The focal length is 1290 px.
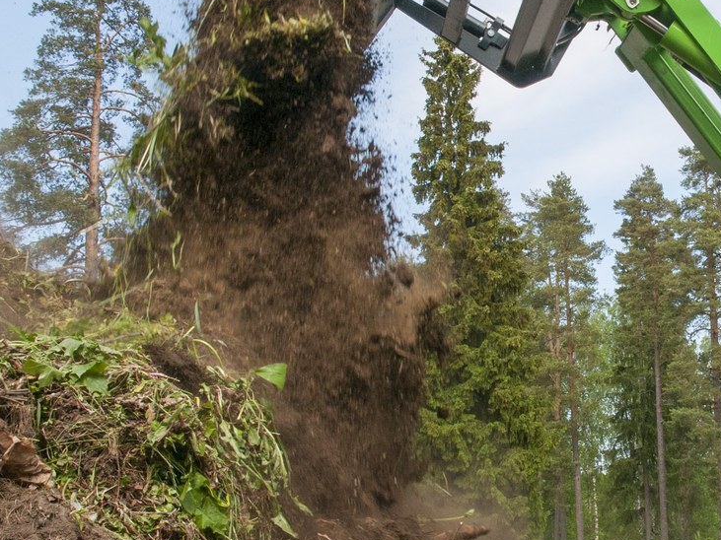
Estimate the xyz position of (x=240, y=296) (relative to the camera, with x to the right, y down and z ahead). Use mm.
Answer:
(-473, 103, 5492)

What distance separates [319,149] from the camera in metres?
5.64

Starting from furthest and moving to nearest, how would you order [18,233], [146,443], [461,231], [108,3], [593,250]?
[593,250], [461,231], [108,3], [18,233], [146,443]

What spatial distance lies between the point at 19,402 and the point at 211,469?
2.05 ft

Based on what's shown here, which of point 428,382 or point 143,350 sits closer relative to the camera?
point 143,350

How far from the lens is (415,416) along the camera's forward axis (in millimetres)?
5802

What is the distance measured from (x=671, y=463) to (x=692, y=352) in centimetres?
542

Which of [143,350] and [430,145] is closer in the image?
[143,350]

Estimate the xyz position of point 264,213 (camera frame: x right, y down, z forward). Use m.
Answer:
(-0.39, -0.24, 5.62)

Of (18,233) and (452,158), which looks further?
(452,158)

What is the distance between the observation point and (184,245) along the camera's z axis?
5613 millimetres

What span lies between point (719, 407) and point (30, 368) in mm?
41323

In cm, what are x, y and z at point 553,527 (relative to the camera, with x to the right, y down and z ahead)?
(758, 1013, 5060)

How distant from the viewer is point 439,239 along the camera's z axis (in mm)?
6795

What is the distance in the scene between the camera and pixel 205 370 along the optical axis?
4.72 metres

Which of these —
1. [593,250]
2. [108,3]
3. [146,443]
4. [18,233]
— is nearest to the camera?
[146,443]

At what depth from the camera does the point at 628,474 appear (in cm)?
4837

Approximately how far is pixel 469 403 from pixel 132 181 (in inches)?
1071

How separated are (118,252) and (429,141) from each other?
25135 millimetres

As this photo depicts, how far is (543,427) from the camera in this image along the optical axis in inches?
1262

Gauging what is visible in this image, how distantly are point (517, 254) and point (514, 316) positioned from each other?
5.09 ft

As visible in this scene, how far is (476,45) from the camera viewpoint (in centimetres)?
572

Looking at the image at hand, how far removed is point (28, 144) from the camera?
24.5 meters
